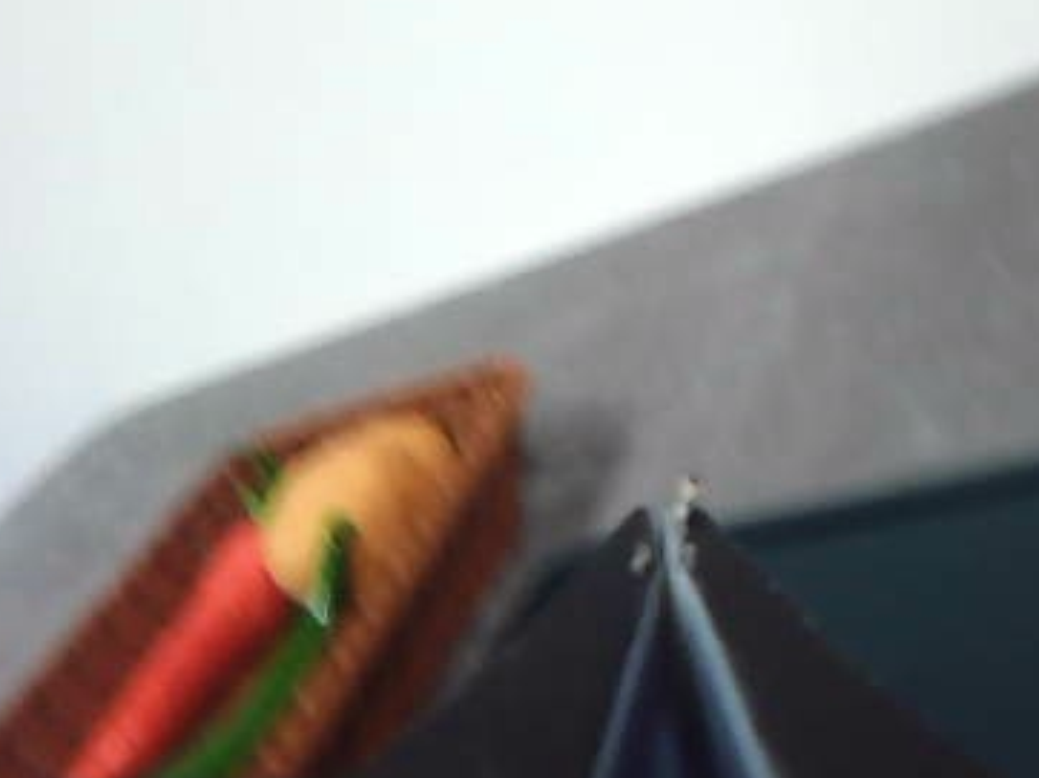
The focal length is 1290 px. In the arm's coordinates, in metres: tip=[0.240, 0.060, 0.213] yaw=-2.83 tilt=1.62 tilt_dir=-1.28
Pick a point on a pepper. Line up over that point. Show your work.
Pepper: pixel (268, 684)
Spot straight below the gripper: below the picture
Offset right in the picture ≈ -0.234 m
Offset up in the picture ≈ 0.314 m
Picture right, in the arm's axes = (cos(yaw), sin(yaw)) = (cos(-2.83), sin(-2.83)) = (-0.952, -0.307)
Picture up, in the arm's axes = (-sin(yaw), cos(yaw)) = (0.307, -0.952)
Move = offset right · picture right + offset up · picture up = -0.234 · (-0.952, -0.307) + 0.314 · (0.307, -0.952) = (0.319, -0.227) m
Target = tip + move = (0.240, 0.060) + (0.319, -0.227) = (0.559, -0.167) m
Length of the move = √(0.319² + (-0.227)²) = 0.392 m
Lined up before the move (within 0.02 m)? 0.392 ≥ 0.02, so no
